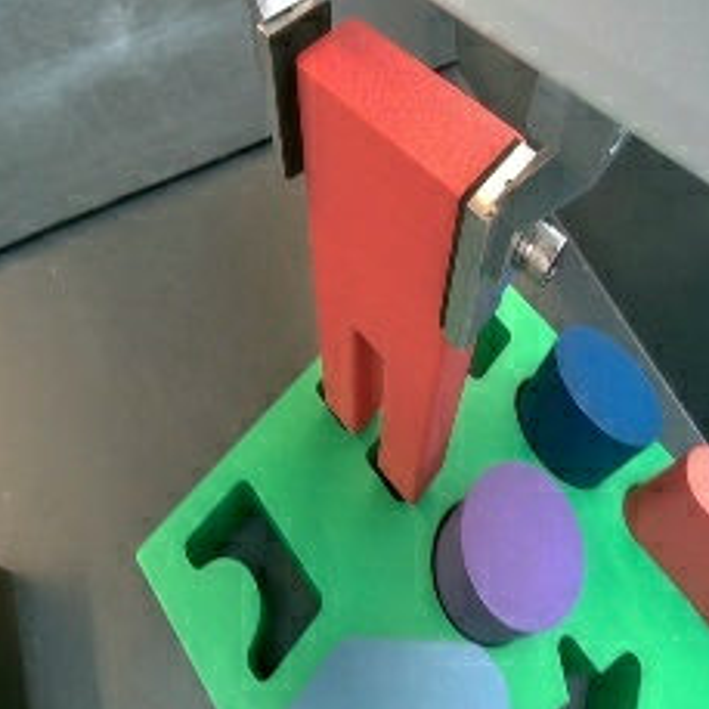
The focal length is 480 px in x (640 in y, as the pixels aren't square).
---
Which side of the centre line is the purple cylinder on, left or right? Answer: right
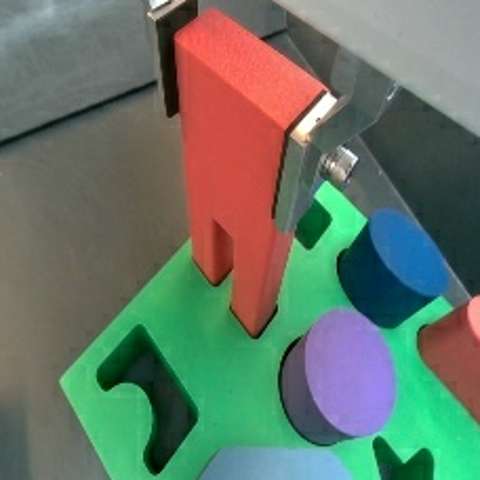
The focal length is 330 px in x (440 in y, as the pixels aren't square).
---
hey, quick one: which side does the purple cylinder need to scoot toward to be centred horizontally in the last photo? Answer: left
